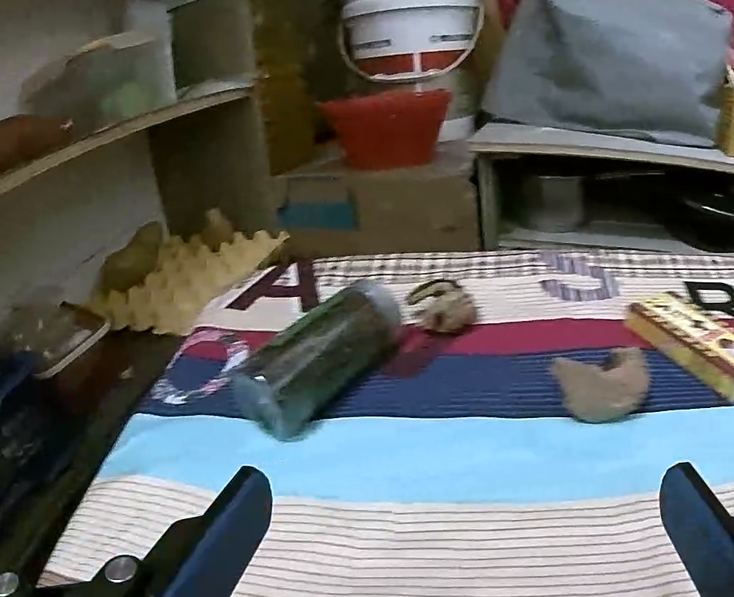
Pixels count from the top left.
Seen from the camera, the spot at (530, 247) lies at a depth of 856 mm.
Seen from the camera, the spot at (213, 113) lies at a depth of 757 mm.
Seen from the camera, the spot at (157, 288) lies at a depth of 703 mm.
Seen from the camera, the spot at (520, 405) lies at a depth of 295 mm.
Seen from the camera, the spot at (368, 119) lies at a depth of 769 mm.
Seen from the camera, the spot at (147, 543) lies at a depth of 237 mm.
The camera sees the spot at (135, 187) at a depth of 814 mm.
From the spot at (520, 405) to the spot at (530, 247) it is 621 mm.
